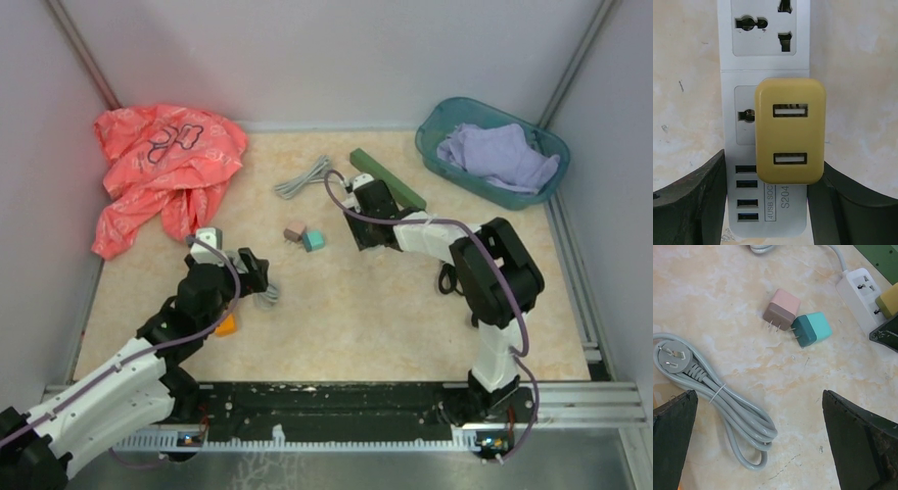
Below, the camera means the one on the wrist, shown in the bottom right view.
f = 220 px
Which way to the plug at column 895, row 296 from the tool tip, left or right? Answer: Right
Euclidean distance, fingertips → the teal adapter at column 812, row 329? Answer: 18.9 cm
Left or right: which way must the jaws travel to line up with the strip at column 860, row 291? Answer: Right
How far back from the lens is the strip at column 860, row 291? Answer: 35.5 cm
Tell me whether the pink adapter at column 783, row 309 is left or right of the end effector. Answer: Right
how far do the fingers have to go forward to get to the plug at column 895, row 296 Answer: 20.9 cm
